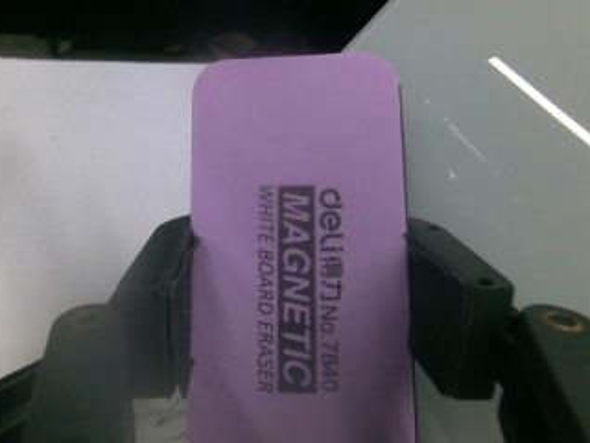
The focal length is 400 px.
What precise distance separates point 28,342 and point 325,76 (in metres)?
0.230

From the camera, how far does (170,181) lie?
329mm

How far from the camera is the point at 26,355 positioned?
0.705 ft

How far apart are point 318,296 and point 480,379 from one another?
0.034 metres

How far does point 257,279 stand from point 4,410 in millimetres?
51

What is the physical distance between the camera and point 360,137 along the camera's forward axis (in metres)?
0.091

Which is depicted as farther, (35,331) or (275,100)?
(35,331)

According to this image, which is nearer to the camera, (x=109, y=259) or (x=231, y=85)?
(x=231, y=85)

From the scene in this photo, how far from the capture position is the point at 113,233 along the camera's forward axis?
28.1 centimetres

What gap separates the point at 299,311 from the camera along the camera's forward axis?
0.291 feet

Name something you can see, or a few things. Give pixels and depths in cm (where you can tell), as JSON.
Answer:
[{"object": "board", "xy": [531, 157]}, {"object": "eraser", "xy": [297, 240], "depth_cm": 9.0}]

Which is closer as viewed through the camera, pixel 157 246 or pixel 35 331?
pixel 157 246

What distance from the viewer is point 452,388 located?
7.7 cm

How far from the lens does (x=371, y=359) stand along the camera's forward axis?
0.289 feet

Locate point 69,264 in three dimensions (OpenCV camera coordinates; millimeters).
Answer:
(-151, 29, 254)

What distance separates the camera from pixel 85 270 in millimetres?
257

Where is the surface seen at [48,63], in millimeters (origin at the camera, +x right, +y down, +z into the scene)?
(-227, -146, 348)

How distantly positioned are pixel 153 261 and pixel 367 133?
0.054 m
